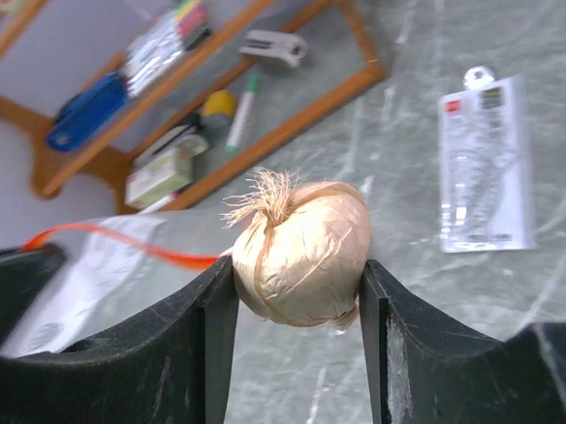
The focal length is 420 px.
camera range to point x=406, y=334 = 7.5 centimeters
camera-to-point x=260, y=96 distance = 64.2 centimeters
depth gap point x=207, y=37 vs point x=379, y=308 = 38.5 centimeters
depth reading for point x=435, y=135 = 44.0 centimeters
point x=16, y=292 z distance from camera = 27.3 centimeters
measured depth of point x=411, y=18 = 50.6 centimeters
